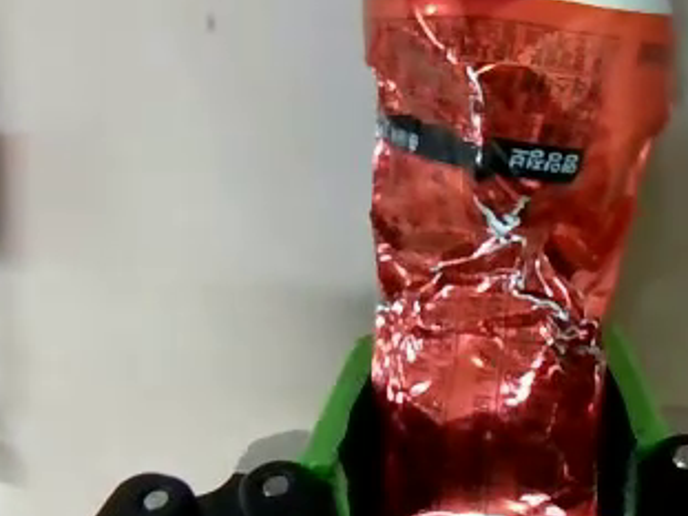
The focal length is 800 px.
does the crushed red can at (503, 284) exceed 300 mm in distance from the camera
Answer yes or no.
no
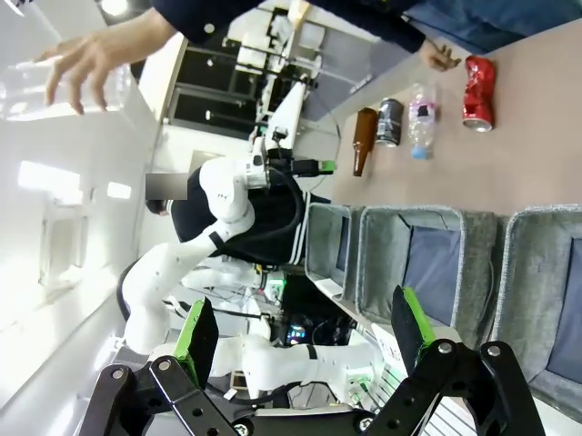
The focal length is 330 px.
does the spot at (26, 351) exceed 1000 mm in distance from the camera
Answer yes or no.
yes
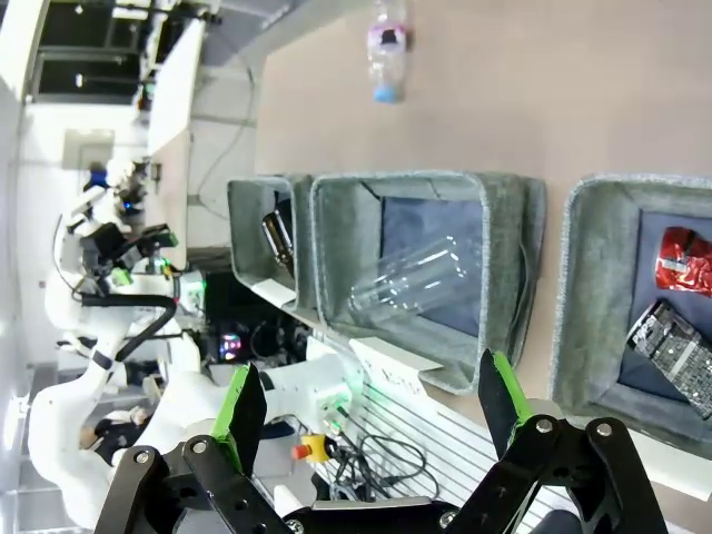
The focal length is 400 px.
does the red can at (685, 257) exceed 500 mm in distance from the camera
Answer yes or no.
no
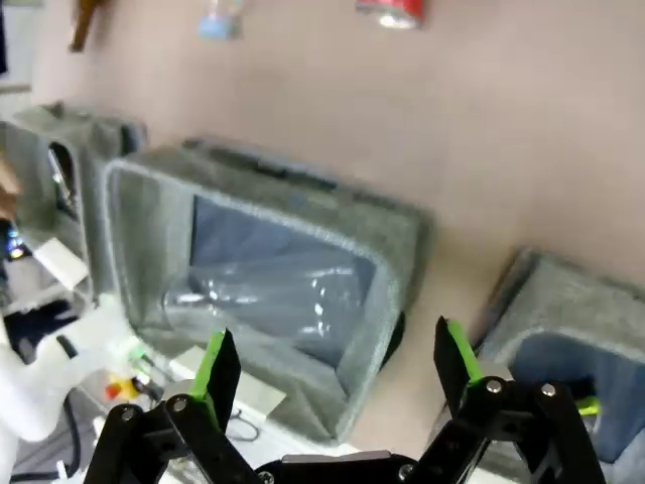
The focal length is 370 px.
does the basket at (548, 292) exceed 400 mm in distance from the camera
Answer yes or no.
no
